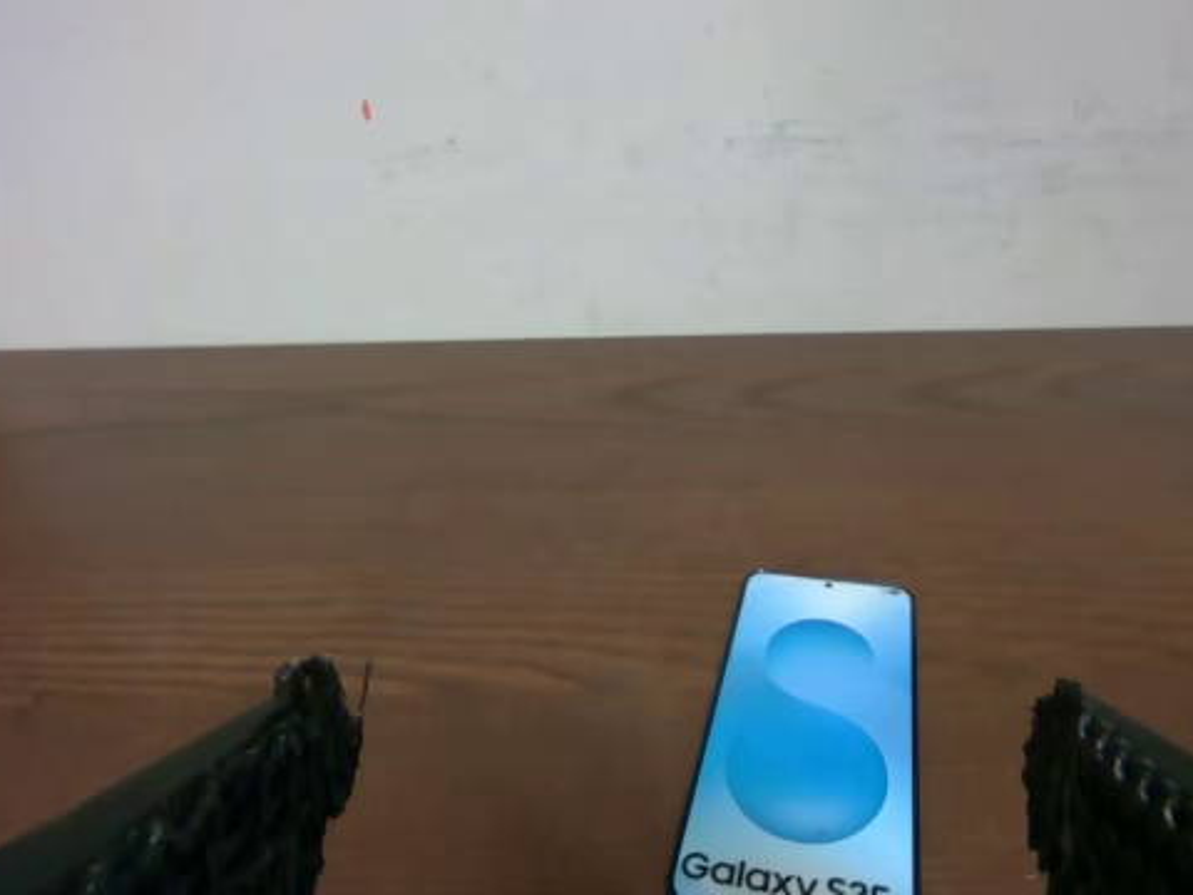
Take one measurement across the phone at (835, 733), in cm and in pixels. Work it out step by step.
Actual size ≈ 7.5 cm
Opposite edges: (707, 733), (915, 733)
Apparent size = 915 − 707 = 208 px
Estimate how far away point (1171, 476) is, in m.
0.44
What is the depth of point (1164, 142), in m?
0.56
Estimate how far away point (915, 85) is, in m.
0.53
